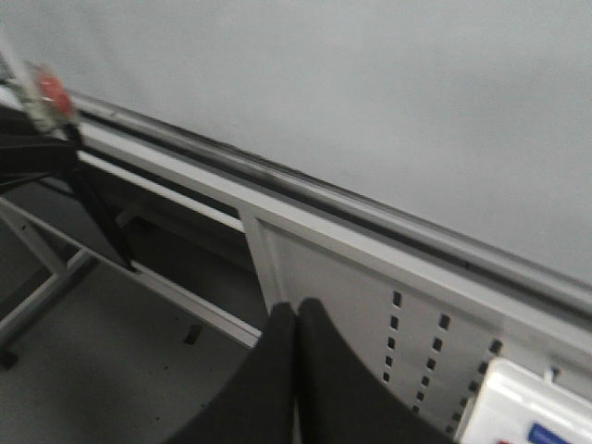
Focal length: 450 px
distance from camera to point (556, 388)? 33.5 cm
distance from camera to point (196, 326)? 118.1 cm
distance from camera to point (181, 179)? 41.6 cm
distance from camera to point (215, 158)? 35.2 cm
distance from camera to point (387, 67)? 21.7 cm
distance from camera to point (121, 392)? 107.8 cm
